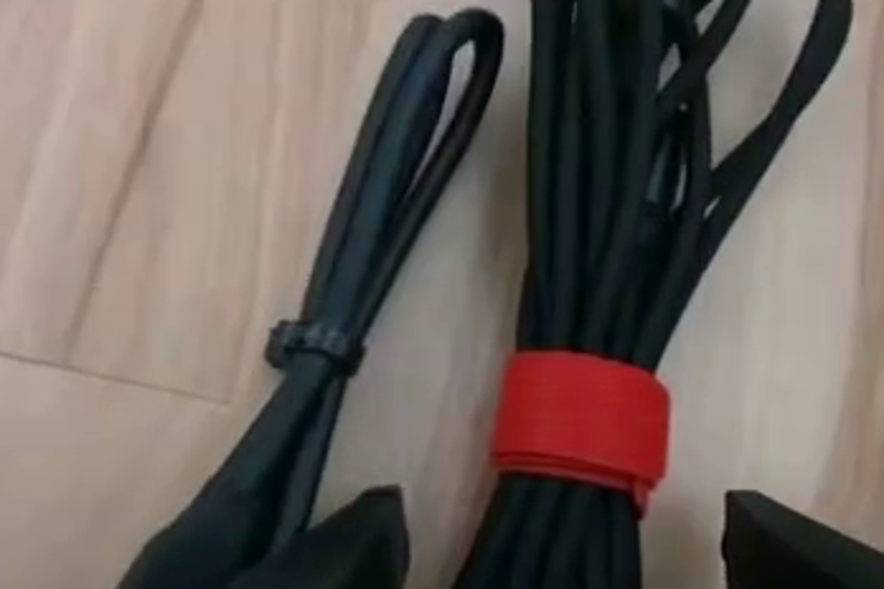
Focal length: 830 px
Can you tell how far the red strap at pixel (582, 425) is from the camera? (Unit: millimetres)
~96 millimetres
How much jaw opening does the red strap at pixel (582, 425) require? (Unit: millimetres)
~14 millimetres
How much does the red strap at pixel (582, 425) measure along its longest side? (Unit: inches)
~0.8 inches
